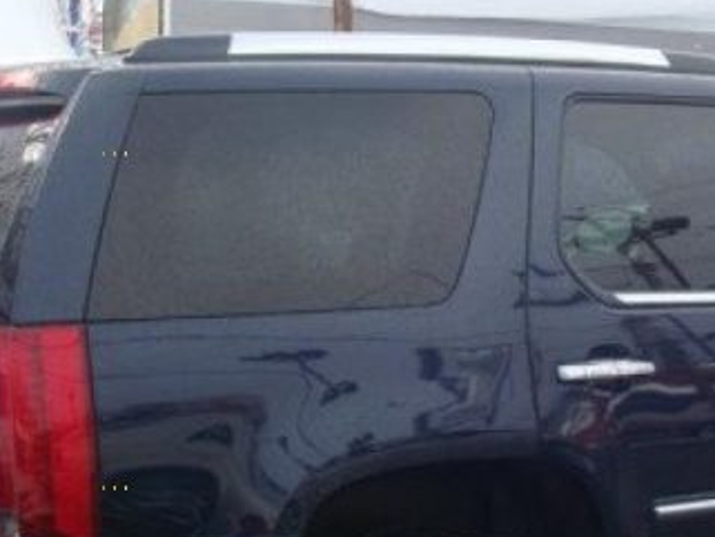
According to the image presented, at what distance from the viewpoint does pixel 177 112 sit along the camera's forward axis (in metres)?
3.94

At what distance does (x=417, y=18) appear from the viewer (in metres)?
15.5

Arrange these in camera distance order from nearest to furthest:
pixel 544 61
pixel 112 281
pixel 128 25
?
pixel 112 281 < pixel 544 61 < pixel 128 25

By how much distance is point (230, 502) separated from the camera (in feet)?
12.3

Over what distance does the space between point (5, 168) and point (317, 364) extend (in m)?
0.80

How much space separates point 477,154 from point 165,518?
46.0 inches

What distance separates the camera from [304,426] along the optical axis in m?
3.83

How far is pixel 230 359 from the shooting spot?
12.4 ft

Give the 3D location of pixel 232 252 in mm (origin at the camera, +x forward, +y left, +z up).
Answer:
(3910, 266, 32)

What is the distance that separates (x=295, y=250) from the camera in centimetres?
398

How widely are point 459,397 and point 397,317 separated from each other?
23 cm

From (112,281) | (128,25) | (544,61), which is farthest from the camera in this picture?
(128,25)

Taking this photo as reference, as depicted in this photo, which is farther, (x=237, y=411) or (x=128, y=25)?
(x=128, y=25)

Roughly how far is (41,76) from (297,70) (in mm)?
559

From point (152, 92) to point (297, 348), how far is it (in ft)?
2.07

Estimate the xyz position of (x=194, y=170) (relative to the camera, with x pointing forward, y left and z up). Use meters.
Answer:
(3.93, 0.35, 0.21)

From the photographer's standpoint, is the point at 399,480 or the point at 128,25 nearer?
the point at 399,480

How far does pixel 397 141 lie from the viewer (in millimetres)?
4183

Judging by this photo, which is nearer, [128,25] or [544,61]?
[544,61]

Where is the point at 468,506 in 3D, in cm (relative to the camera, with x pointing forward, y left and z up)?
(422, -26, -56)

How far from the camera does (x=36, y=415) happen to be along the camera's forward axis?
3617 millimetres

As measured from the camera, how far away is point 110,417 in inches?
144

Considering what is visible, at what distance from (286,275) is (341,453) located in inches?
16.1
